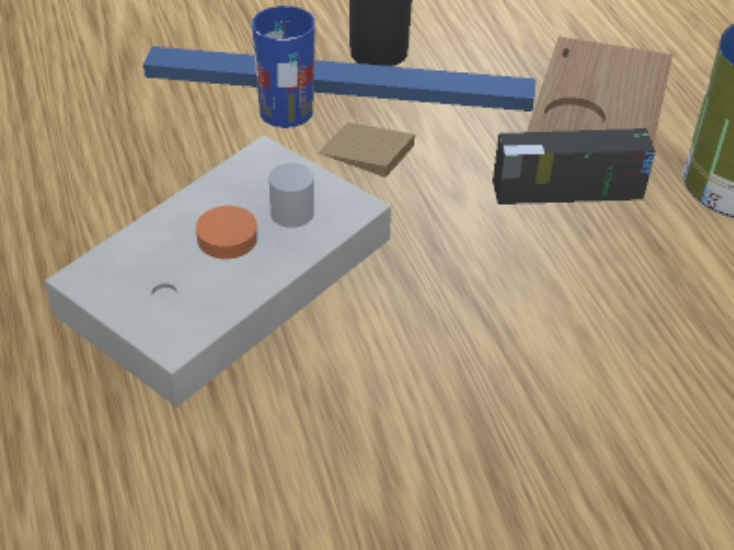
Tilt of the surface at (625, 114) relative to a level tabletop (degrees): 0
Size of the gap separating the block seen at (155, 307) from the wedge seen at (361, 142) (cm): 4
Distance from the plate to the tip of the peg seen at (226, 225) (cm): 1
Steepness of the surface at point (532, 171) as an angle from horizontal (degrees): 90
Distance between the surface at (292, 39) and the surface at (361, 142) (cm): 9
